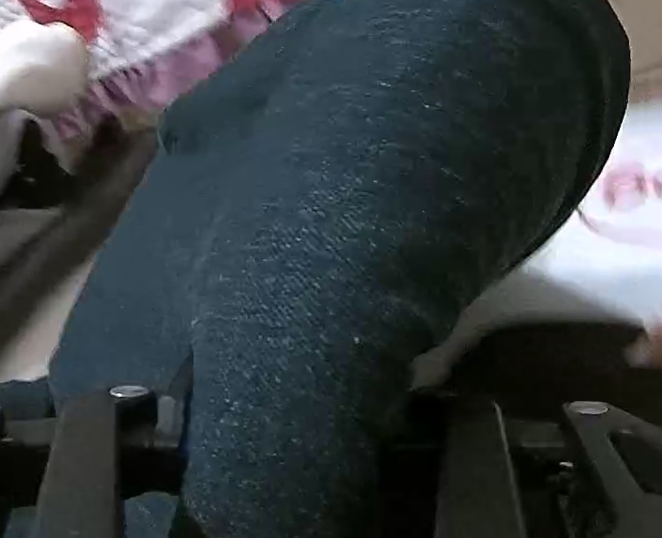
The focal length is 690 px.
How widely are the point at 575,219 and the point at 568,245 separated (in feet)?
0.061

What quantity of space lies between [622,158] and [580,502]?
308 mm

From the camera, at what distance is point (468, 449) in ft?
0.272

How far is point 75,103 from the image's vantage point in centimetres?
51.2

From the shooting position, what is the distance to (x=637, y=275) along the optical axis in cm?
28.1

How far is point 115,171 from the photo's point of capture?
20.62 inches

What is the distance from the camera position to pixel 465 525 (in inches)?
2.62

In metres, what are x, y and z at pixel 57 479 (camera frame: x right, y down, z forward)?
(-0.030, 0.024, 0.070)

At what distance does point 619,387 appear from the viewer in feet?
0.791

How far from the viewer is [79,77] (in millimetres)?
507

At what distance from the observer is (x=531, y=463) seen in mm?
87

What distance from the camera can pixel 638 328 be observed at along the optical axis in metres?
0.259

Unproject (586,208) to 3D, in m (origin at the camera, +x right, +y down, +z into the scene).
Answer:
(0.131, -0.028, 0.333)

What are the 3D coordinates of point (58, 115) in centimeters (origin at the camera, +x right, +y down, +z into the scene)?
(-21.3, -11.9, 49.9)
